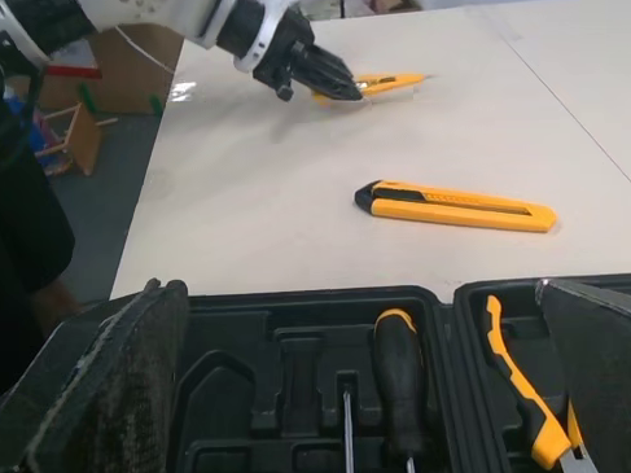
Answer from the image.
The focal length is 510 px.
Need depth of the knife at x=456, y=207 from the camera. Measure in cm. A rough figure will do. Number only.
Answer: 37
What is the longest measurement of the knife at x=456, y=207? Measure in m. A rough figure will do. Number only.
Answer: 0.15
